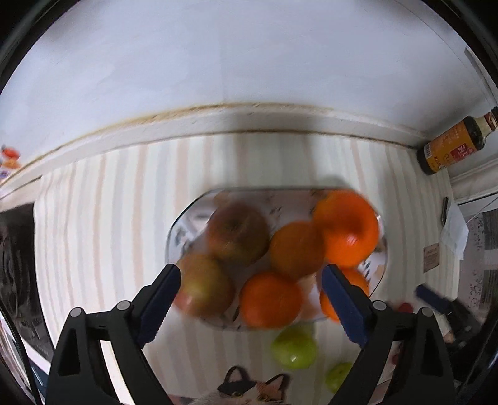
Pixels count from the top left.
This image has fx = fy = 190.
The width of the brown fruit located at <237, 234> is 2 inches.
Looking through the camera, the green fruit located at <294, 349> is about 6 inches away.
